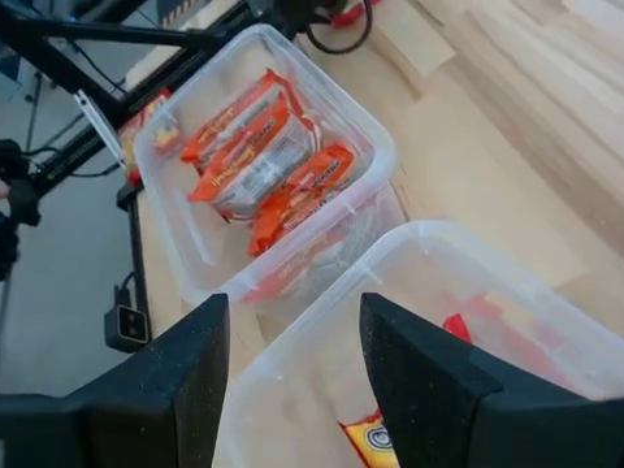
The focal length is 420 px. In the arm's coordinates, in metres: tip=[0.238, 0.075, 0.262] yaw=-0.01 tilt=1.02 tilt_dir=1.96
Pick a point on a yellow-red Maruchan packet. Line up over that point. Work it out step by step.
Yellow-red Maruchan packet: pixel (368, 434)
Spot straight below the gripper: (475, 425)
Offset right in the image ≈ -0.074 m
Offset up in the image ≈ -0.004 m
Image right, in the arm's axes = (cos(yaw), sin(yaw)) = (cos(-0.01), sin(-0.01)) = (1.000, -0.010)
Image up, in the arm's axes = (-sin(yaw), cos(yaw)) = (0.010, 1.000)
Move = offset right * image right + offset up * image up = -0.074 * (1.000, -0.010) + (-0.004) * (0.010, 1.000) = (-0.074, -0.003) m
New position = tip + move = (0.238, 0.075) + (-0.074, -0.003) = (0.164, 0.072) m
Distance to move = sqrt((-0.074)^2 + (-0.003)^2) = 0.074 m
Lined up before moving (within 0.02 m)? 0.074 >= 0.02, so no
